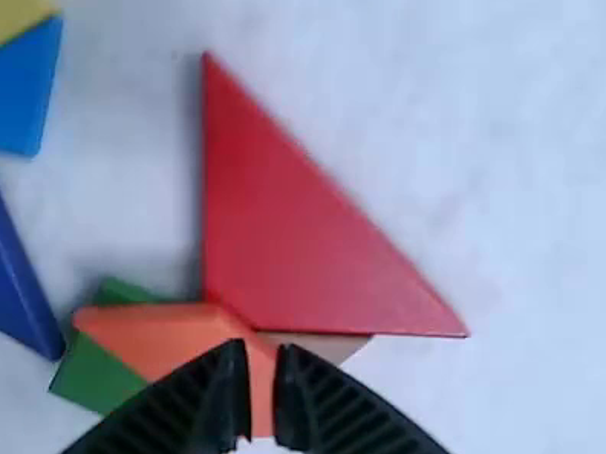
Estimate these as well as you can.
<question>Between the spot at x=427, y=324 and the spot at x=95, y=31, what's the distance? Use meters. Answer in a sentence.</question>
<answer>The actual distance between the spot at x=427, y=324 and the spot at x=95, y=31 is close to 0.11m.</answer>
<question>Let me know the depth of the spot at x=498, y=164. Use meters. Answer in a sentence.</question>
<answer>The camera is separated from the spot at x=498, y=164 by 0.17m.</answer>
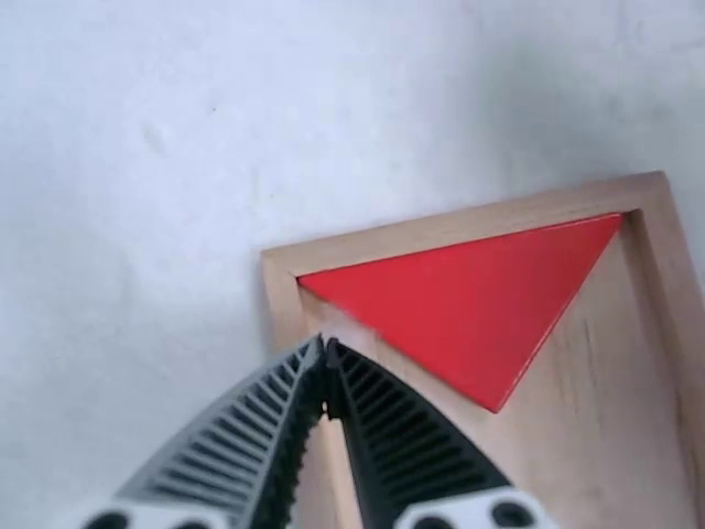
<question>Between the spot at x=129, y=38 and the spot at x=7, y=219, what's the distance? Use meters. Answer in a sentence.</question>
<answer>The actual distance between the spot at x=129, y=38 and the spot at x=7, y=219 is close to 0.07m.</answer>
<question>Let me know the depth of the spot at x=7, y=219. Use meters. Answer in a sentence.</question>
<answer>The camera is separated from the spot at x=7, y=219 by 0.16m.</answer>
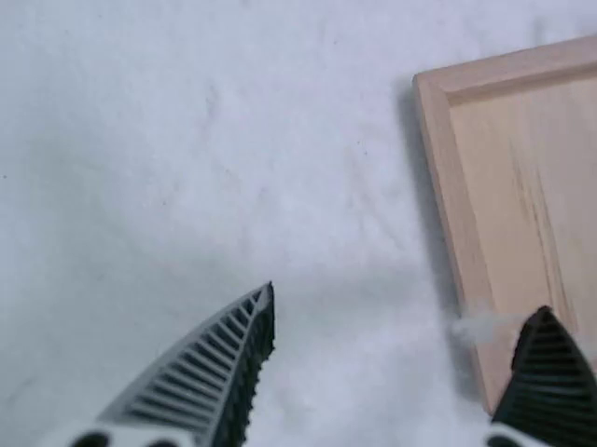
<question>Between the spot at x=539, y=283 and the spot at x=110, y=178, what's the distance? Use meters. Answer in a sentence.</question>
<answer>The actual distance between the spot at x=539, y=283 and the spot at x=110, y=178 is close to 0.16m.</answer>
<question>Let me know the depth of the spot at x=110, y=178. Use meters. Answer in a sentence.</question>
<answer>The camera is separated from the spot at x=110, y=178 by 0.16m.</answer>
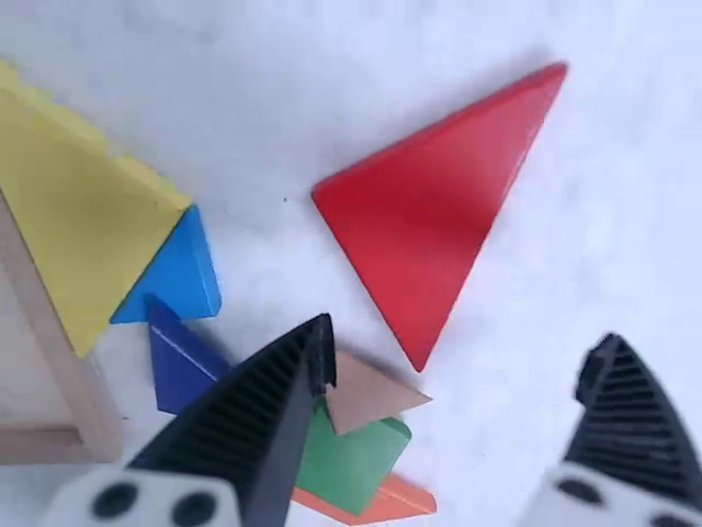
<question>Between the spot at x=298, y=227 and the spot at x=151, y=451, what's the distance? Use meters. Answer in a sentence.</question>
<answer>The actual distance between the spot at x=298, y=227 and the spot at x=151, y=451 is close to 0.08m.</answer>
<question>Let me know the depth of the spot at x=394, y=65. Use meters. Answer in a sentence.</question>
<answer>The camera is separated from the spot at x=394, y=65 by 0.12m.</answer>
